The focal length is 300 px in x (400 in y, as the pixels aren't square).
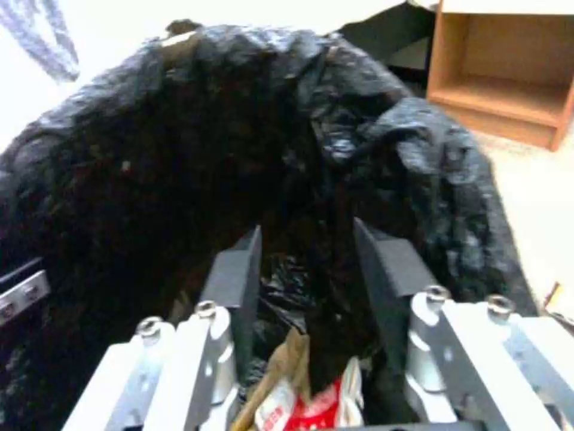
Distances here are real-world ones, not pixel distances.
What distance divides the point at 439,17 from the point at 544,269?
68.8 centimetres

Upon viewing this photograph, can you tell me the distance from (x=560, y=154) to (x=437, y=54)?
0.42 m

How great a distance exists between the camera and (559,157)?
826 mm

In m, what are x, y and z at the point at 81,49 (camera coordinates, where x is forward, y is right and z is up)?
(0.341, -0.240, 0.142)

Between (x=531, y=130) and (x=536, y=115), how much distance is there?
3.3cm

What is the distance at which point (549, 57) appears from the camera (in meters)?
0.99

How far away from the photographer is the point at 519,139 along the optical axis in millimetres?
911

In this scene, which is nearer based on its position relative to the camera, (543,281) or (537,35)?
(543,281)

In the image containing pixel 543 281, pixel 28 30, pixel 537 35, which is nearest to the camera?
pixel 28 30

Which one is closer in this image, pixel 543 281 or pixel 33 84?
pixel 33 84

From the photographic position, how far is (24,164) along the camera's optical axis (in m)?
0.14

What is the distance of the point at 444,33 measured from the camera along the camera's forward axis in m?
0.99

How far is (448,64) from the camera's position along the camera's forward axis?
3.525 feet

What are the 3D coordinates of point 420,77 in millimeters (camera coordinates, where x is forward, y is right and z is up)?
(1203, 545, 413)

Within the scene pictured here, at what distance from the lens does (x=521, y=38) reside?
103.1 centimetres

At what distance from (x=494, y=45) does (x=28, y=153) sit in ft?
4.55

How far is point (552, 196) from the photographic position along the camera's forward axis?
0.71 metres

